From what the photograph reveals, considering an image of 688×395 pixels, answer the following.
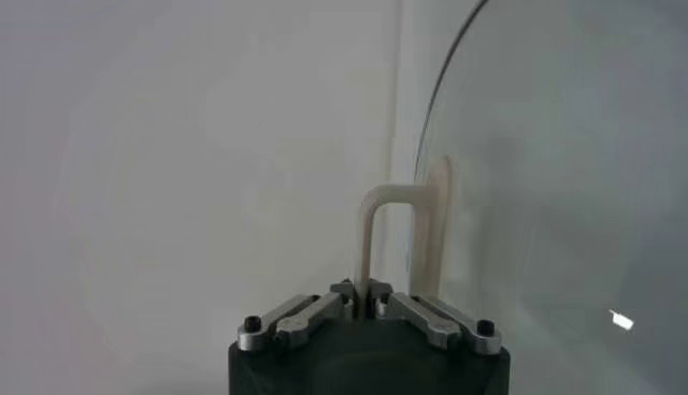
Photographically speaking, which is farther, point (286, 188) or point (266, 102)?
point (286, 188)

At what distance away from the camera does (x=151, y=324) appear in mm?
571

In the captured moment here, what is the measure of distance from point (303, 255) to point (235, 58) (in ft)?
0.949

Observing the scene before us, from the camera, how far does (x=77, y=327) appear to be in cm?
57.1

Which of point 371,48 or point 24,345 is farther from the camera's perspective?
point 24,345

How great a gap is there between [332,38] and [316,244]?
0.933 ft

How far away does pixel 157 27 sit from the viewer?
43.5 cm

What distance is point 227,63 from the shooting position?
17.76 inches

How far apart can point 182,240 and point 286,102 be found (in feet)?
0.846

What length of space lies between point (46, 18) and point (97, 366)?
531 mm

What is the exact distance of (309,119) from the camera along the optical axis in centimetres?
47.6

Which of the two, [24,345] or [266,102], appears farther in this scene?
[24,345]

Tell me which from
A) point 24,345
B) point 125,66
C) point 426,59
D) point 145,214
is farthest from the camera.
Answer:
point 24,345

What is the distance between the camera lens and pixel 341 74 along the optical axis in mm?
459

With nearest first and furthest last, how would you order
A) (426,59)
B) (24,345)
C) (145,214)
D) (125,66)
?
(426,59)
(125,66)
(145,214)
(24,345)

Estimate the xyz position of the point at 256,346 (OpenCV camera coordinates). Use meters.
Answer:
(-0.037, 0.061, 0.150)

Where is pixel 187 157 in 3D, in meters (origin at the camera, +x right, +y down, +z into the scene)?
(-0.216, -0.064, 0.488)

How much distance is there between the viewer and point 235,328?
577 millimetres

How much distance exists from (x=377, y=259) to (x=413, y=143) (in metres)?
0.208

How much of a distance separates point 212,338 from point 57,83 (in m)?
0.427

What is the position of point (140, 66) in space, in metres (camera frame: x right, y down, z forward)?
(-0.260, -0.175, 0.449)

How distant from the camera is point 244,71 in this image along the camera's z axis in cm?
45.5

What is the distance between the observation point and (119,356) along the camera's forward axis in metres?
0.590
